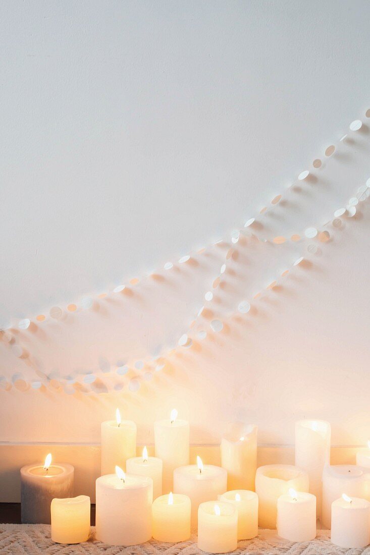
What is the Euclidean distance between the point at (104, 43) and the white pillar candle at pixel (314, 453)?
Roughly 3.0 ft
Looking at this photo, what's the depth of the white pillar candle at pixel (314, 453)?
Roughly 5.4 ft
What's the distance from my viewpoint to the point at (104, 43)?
Roughly 5.7 ft
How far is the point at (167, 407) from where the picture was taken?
Roughly 5.7 ft
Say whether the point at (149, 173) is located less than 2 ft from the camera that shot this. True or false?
False
